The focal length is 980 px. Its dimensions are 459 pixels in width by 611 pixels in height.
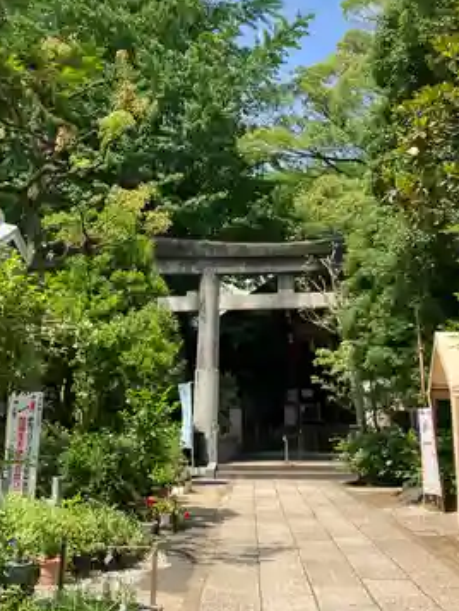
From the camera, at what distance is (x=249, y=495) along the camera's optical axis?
19.1 m

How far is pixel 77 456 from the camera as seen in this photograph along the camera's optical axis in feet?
38.8

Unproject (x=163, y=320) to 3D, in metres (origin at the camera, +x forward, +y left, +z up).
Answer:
(14.96, 1.01, -0.23)

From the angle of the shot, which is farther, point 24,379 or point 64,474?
point 64,474

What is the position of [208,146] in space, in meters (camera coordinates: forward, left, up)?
(26.71, 0.59, 4.40)

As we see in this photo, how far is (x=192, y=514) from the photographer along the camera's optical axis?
15397mm

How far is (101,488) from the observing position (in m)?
12.0

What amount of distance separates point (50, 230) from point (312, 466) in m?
13.5

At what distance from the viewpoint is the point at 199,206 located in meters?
25.9

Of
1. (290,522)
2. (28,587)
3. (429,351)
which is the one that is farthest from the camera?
(429,351)

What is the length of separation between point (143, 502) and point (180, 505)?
2617 mm

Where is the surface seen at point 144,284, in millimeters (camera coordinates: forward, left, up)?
(14317, 1245, 306)

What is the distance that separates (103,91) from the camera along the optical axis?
50.5 ft

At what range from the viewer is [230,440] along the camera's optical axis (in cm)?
2883

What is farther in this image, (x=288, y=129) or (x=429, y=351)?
(x=288, y=129)

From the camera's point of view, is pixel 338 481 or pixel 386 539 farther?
pixel 338 481

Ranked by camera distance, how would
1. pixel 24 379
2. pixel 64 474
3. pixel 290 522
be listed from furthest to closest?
pixel 290 522
pixel 64 474
pixel 24 379

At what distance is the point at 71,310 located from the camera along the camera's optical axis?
12542mm

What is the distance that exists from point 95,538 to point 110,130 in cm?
500

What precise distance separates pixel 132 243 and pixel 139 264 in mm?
573

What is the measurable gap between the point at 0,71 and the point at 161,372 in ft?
39.9

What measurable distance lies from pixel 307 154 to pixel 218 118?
2.69m

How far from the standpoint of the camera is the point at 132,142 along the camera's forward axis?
83.4 feet
